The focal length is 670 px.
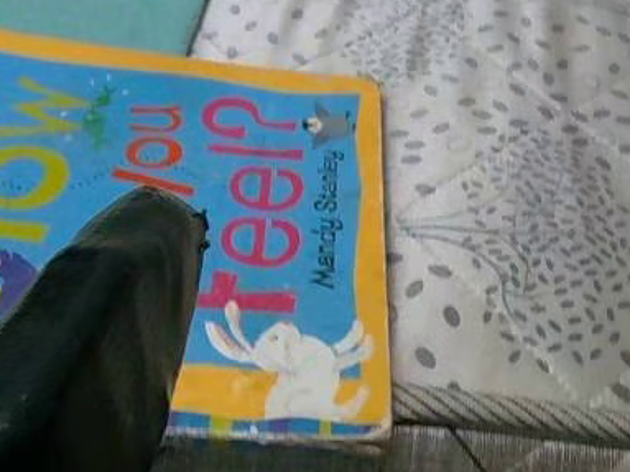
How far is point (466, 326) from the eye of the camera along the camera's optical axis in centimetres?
22.5

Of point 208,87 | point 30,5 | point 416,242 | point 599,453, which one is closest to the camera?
point 599,453

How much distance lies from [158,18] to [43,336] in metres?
0.287

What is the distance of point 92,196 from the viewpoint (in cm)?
24.4

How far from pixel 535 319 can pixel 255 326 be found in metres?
0.094

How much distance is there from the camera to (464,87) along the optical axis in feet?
0.979

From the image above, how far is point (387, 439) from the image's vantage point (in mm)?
204

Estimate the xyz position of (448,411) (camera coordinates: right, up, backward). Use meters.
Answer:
(0.041, -0.054, -0.208)

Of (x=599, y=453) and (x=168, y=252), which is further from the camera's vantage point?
(x=599, y=453)

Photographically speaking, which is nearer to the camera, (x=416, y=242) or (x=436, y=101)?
(x=416, y=242)

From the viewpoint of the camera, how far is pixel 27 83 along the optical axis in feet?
0.915

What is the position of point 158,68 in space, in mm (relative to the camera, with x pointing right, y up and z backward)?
(-67, 73, -293)

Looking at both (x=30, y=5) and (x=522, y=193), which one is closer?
(x=522, y=193)

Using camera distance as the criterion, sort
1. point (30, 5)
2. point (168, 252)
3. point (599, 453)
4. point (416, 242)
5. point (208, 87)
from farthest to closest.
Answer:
1. point (30, 5)
2. point (208, 87)
3. point (416, 242)
4. point (599, 453)
5. point (168, 252)

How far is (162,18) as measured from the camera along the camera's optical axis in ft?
1.061

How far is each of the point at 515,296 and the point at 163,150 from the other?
0.462 ft

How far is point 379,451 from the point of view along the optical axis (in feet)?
0.679

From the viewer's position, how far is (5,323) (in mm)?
67

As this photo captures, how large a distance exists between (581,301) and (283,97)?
0.471 ft

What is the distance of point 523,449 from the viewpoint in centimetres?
20.4

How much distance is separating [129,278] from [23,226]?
17.9cm

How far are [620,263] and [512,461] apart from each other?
8.5cm

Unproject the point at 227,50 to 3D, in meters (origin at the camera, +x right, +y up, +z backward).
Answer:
(-0.041, 0.087, -0.313)
